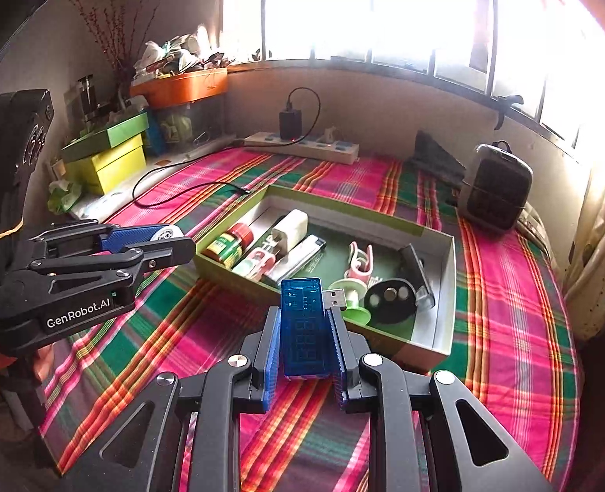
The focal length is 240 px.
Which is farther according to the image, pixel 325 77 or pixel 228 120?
pixel 228 120

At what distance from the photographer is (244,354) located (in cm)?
8.1

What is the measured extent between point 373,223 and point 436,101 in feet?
1.20

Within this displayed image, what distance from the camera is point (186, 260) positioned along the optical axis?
0.15m

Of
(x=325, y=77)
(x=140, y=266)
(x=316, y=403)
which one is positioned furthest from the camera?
(x=325, y=77)

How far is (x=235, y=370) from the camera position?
7.1cm

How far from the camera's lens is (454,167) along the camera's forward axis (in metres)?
0.41

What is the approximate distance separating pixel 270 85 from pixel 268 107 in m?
0.06

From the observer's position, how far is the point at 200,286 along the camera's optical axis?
22.4 centimetres

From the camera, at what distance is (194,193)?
363 millimetres

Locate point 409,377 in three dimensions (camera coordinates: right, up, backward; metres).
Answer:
(0.037, -0.045, -0.068)

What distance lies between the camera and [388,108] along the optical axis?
44.2 cm

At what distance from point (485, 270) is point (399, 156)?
1.140 ft

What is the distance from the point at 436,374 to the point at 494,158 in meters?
0.35

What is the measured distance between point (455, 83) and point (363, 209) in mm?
405

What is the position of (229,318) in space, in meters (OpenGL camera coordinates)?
(-0.065, -0.064, -0.199)

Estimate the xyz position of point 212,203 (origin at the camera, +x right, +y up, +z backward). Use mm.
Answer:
(-135, 65, -340)

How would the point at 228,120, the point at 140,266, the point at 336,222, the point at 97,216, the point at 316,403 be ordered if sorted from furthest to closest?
1. the point at 228,120
2. the point at 97,216
3. the point at 336,222
4. the point at 316,403
5. the point at 140,266

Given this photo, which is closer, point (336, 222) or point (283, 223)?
point (283, 223)

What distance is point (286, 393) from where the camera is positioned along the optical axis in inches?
5.95

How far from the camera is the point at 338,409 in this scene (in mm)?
142

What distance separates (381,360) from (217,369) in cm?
5.7

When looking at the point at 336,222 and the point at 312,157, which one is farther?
the point at 312,157
